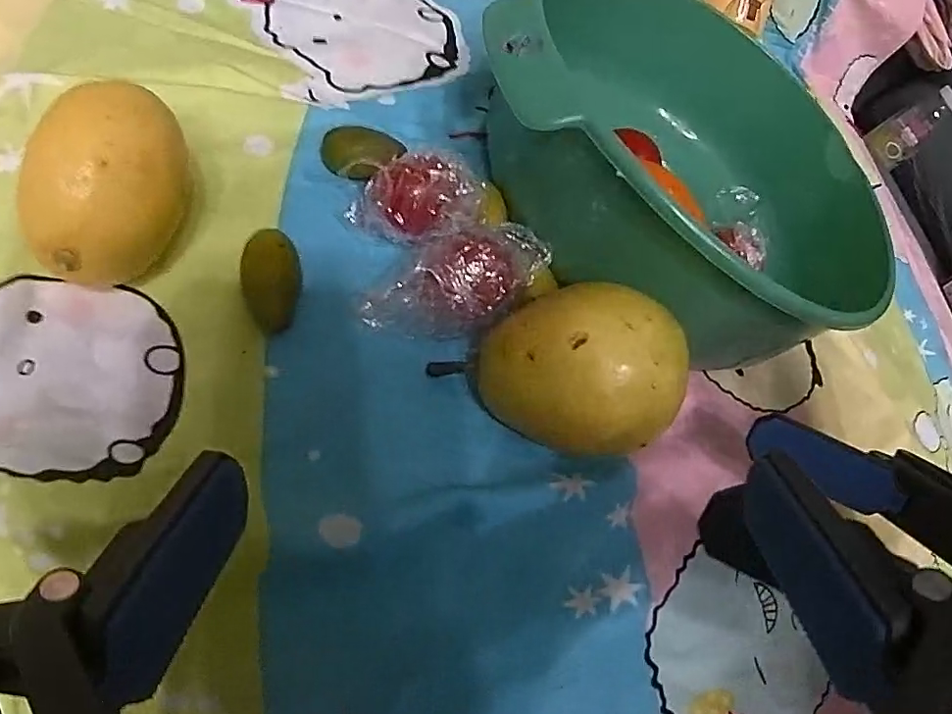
Tell me the width of the large yellow-green pear in the real world. I need it in m. Answer in a sentence.
That'd be about 0.06 m.
Now determine: the large yellow-green pear or the lemon, which is farther from the camera? Answer in a sentence.
The farther one is the large yellow-green pear.
Estimate depth: the small green fruit. I need it in m. Answer in a sentence.
I'd estimate 0.16 m.
How far away from the viewer does the striped cartoon bedspread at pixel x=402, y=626 sit (m)? Answer in a sentence.
The camera is 0.14 m from the striped cartoon bedspread.
